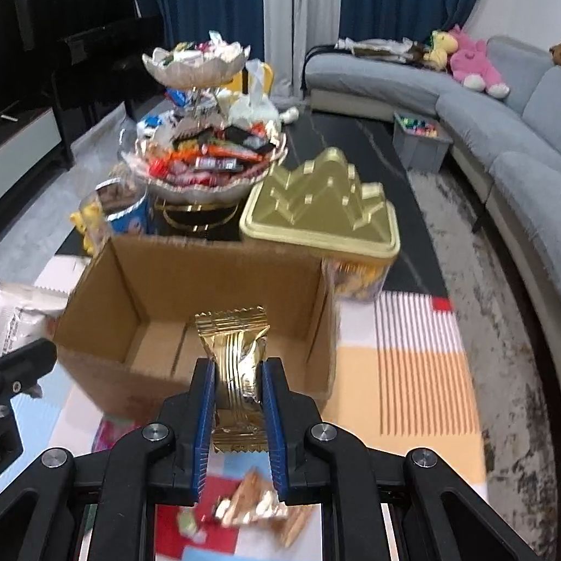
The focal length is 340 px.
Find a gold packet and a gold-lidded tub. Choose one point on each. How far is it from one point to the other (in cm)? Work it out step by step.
Gold packet: at (234, 336), depth ≈ 12.5 cm
Gold-lidded tub: at (319, 207), depth ≈ 38.3 cm
Offset in the image plane ≈ 14.2 cm
Depth offset = 38.3 - 12.5 = 25.8 cm
Straight-line distance = √(offset in the image plane² + depth offset²) = √(14.2² + 25.8²) = 29.4 cm
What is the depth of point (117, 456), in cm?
6.5
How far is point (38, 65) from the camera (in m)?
1.241
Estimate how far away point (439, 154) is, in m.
1.372
